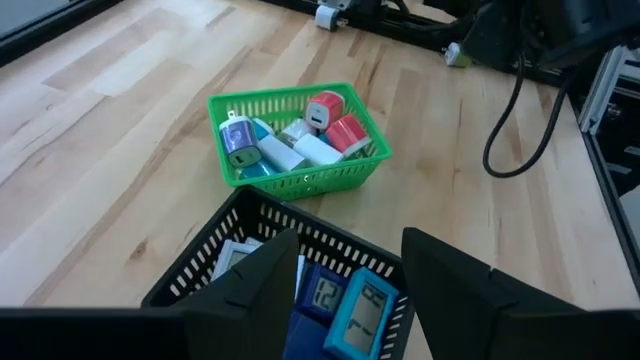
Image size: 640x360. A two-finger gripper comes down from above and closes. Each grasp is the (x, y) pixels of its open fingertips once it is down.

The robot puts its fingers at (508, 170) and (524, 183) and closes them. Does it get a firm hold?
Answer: No

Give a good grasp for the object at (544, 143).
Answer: [[530, 127], [553, 139]]

